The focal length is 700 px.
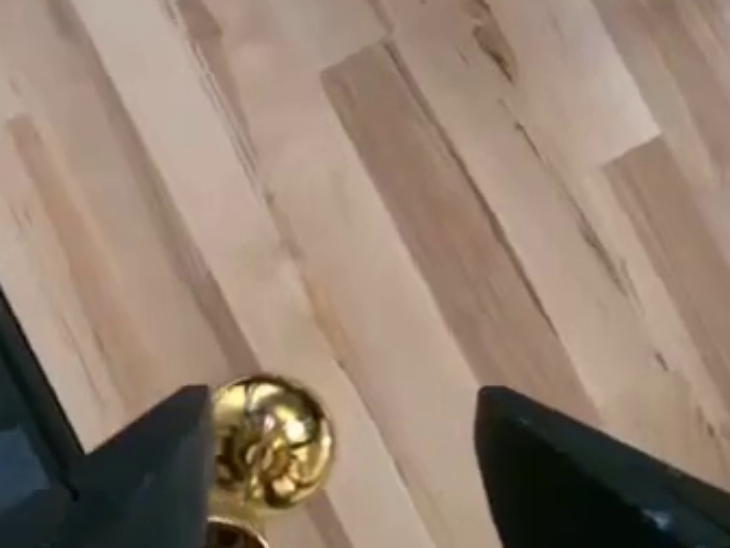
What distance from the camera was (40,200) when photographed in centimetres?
32.8

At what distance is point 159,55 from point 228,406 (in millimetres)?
173

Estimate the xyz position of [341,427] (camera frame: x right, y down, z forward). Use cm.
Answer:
(-1.2, 7.4, 33.5)

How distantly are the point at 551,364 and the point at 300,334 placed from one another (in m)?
0.12

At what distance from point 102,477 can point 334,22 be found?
0.31 metres

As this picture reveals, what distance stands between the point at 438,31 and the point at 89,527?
1.055ft

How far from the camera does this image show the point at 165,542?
76mm

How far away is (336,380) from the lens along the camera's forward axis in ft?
1.10

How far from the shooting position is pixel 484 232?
34.2 cm

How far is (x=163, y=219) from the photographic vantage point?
33.2 centimetres

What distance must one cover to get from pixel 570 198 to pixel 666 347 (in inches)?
3.29

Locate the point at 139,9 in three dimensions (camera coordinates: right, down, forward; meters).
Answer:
(-0.110, -0.129, 0.335)

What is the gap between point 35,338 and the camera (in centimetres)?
32.6

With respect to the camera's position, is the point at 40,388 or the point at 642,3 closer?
the point at 40,388

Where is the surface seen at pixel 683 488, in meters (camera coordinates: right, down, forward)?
(0.032, 0.022, 0.074)

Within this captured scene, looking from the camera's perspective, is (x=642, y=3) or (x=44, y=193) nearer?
(x=44, y=193)

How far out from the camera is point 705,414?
0.35 m

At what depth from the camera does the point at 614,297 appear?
0.34 meters

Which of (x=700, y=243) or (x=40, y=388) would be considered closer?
(x=40, y=388)

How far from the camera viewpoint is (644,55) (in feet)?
1.15
